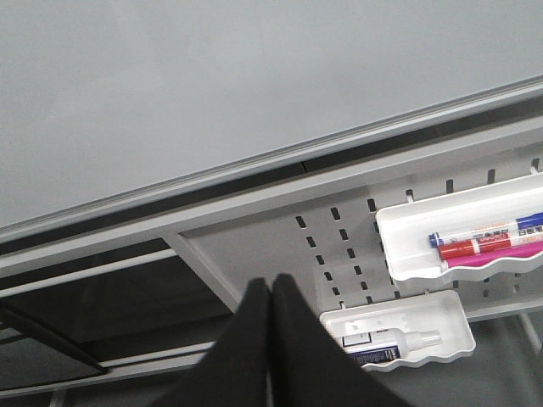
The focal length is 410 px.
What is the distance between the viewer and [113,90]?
0.323 m

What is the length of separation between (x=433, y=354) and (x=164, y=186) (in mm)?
416

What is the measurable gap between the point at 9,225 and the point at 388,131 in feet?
1.274

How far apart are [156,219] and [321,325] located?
37.8 centimetres

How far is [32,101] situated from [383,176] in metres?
0.307

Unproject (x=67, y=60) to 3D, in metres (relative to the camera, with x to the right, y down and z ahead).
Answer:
(-0.151, -0.097, 0.305)

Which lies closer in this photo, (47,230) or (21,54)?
(21,54)

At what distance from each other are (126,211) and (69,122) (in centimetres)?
12.1

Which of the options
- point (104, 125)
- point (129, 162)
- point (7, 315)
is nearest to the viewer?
point (104, 125)

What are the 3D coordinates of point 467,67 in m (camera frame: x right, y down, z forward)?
(0.149, -0.098, 0.323)

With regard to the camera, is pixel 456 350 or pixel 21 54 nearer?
pixel 21 54

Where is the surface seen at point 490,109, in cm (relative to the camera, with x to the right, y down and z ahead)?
(19.0, -7.4, 36.8)

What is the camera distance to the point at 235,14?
285 millimetres

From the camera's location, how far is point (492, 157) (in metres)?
0.403

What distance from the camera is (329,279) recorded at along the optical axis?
0.560 m

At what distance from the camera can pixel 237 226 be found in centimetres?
46.0

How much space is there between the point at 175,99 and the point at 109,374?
2.198ft

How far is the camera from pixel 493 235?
0.406 metres

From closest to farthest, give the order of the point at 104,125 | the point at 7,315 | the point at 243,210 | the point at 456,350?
1. the point at 104,125
2. the point at 243,210
3. the point at 456,350
4. the point at 7,315

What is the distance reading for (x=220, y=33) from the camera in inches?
11.57

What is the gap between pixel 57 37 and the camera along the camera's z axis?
0.959 ft

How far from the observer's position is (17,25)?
28.5cm

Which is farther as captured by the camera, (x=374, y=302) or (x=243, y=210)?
(x=374, y=302)
